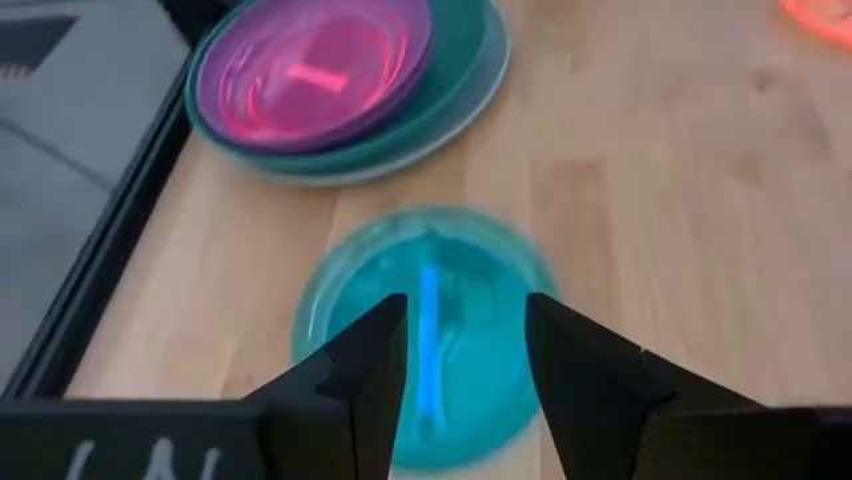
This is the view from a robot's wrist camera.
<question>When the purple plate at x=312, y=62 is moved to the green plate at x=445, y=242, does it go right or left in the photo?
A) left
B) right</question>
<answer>B)</answer>
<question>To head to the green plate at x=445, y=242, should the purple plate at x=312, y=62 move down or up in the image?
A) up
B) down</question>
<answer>B)</answer>
